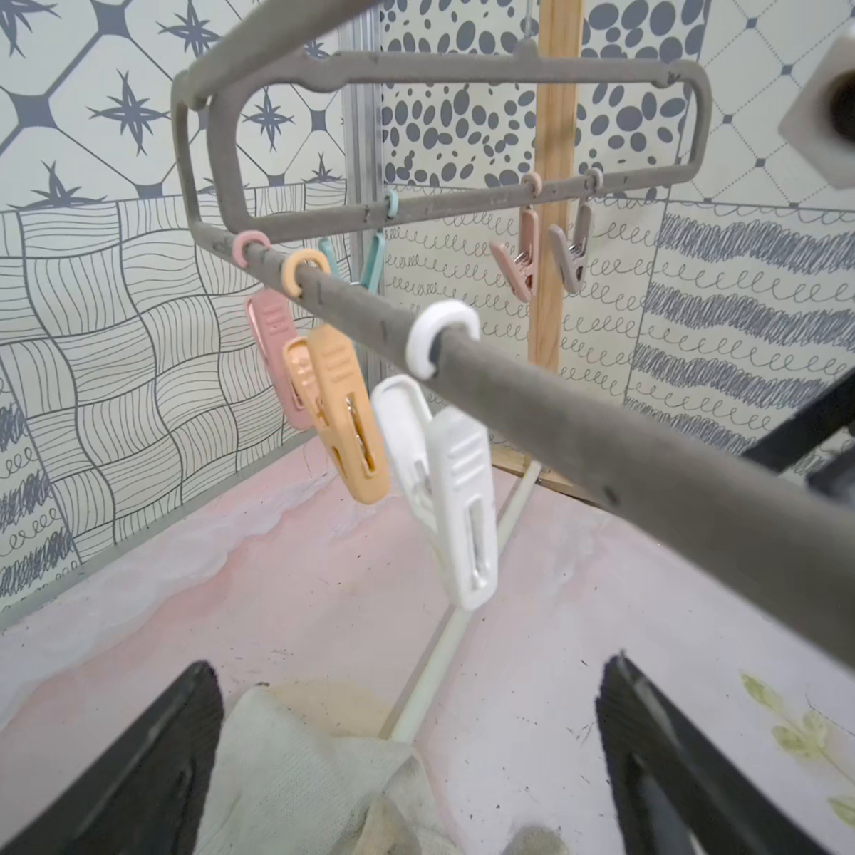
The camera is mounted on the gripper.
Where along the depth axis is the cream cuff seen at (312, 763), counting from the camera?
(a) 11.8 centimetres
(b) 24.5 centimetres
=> (b)
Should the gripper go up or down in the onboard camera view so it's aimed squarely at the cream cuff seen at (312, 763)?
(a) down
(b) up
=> (a)
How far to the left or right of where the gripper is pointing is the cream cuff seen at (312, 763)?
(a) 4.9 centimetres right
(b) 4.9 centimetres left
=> (b)
